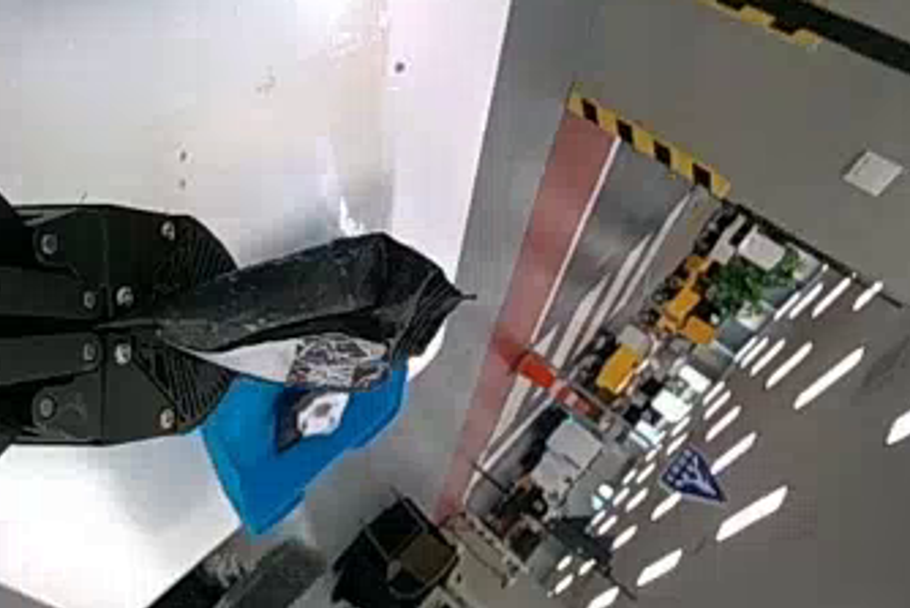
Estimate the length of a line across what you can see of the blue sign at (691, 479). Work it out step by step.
Physical size: about 41.3 cm
Endpoints: (672, 460), (713, 501)
Size in pixels = sqrt((713 - 672)^2 + (501 - 460)^2) = 58 px
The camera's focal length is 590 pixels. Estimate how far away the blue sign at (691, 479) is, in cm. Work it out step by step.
Distance from the camera = focal length * physical size / size in pixels = 590 * 41.3 / 58 = 420.1 cm
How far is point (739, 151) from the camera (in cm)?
223.5
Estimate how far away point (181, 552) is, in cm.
69.5
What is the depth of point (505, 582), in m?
6.68
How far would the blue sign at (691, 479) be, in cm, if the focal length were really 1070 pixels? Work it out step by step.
Distance from the camera = focal length * physical size / size in pixels = 1070 * 41.3 / 58 = 761.9 cm
